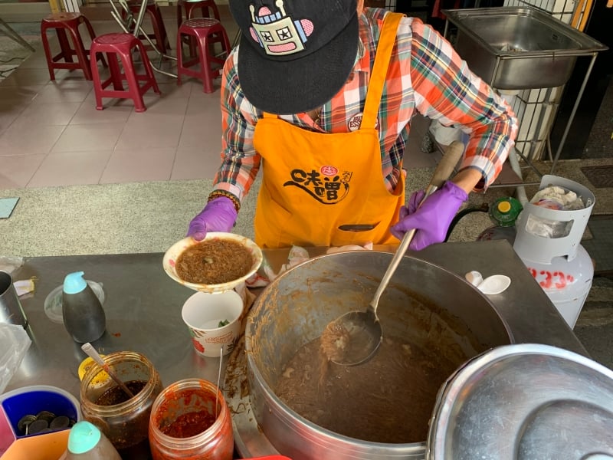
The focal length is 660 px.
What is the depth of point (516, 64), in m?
2.04
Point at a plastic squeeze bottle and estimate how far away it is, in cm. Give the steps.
Position in the image: (82, 310)
Opposite edges: (71, 273), (91, 341)
Size in the image = sqrt((91 - 71)^2 + (341 - 273)^2) = 71 px
Actual size: about 12.3 cm
Depth = focal length * actual size / size in the image = 660 * 12.3 / 71 = 114.3 cm
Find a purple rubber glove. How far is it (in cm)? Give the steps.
Position in the image: (429, 215)
Opposite edges: (398, 238), (461, 188)
Size in the image = sqrt((461 - 398)^2 + (238 - 188)^2) = 80 px
Actual size: about 14.9 cm
Depth = focal length * actual size / size in the image = 660 * 14.9 / 80 = 122.9 cm
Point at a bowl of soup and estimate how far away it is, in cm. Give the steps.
Position in the image: (212, 261)
Opposite edges: (162, 265), (261, 257)
Size in the image = sqrt((261 - 162)^2 + (265 - 257)^2) = 99 px
Actual size: about 17.6 cm
Depth = focal length * actual size / size in the image = 660 * 17.6 / 99 = 117.3 cm
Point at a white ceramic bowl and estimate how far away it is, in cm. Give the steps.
Position in the image: (209, 237)
Opposite edges: (162, 264), (261, 257)
Size in the image = sqrt((261 - 162)^2 + (264 - 257)^2) = 99 px
Actual size: about 17.9 cm
Depth = focal length * actual size / size in the image = 660 * 17.9 / 99 = 119.3 cm
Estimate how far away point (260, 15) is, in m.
1.08
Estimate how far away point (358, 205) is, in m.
1.46
